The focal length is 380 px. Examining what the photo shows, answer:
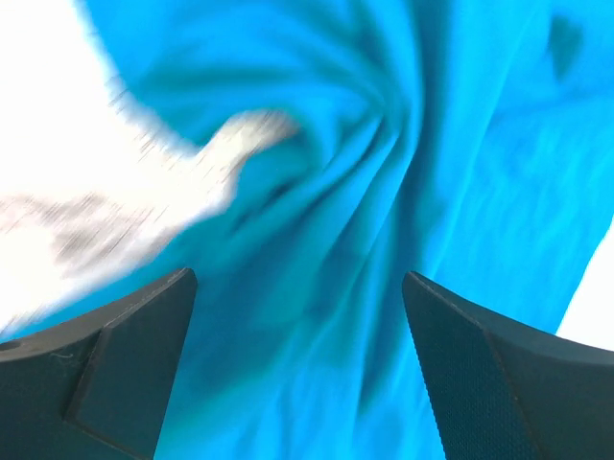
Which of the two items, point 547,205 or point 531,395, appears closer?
point 531,395

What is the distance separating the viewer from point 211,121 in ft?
0.52

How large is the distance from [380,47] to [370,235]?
0.08 m

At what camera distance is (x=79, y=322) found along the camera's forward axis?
0.296 ft

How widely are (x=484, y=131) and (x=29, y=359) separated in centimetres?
19.5

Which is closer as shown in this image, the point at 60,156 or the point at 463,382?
the point at 463,382

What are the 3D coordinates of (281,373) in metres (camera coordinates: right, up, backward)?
(-0.009, -0.071, -0.192)

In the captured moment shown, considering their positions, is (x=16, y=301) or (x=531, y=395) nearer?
(x=531, y=395)

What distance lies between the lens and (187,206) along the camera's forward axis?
164 mm

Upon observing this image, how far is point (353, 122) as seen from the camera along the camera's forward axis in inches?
6.72

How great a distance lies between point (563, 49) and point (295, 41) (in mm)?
136

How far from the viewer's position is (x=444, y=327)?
0.10 meters

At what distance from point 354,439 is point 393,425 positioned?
2.4 cm

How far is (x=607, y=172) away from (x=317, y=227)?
0.555ft

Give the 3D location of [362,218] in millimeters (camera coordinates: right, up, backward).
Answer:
(30, 7, -181)

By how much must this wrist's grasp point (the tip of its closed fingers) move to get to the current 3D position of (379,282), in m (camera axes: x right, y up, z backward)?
(0.042, -0.007, -0.042)

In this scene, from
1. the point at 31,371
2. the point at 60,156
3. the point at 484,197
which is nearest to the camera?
the point at 31,371

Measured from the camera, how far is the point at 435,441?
22.6 centimetres

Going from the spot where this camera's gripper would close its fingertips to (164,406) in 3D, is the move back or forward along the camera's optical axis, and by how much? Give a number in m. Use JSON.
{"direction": "back", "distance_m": 0.029}

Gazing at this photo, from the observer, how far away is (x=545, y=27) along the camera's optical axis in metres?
0.18

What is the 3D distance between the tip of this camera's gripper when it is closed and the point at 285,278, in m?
0.03

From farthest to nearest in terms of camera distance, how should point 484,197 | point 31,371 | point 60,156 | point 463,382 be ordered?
point 484,197
point 60,156
point 463,382
point 31,371

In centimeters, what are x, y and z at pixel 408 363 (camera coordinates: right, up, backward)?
(6.0, -7.2, -20.8)

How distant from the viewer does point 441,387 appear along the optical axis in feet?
0.35

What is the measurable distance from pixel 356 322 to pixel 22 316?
15.2 cm

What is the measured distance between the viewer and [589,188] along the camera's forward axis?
0.21m

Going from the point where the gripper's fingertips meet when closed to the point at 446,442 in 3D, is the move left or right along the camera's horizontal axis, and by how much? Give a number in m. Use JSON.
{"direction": "right", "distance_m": 0.043}
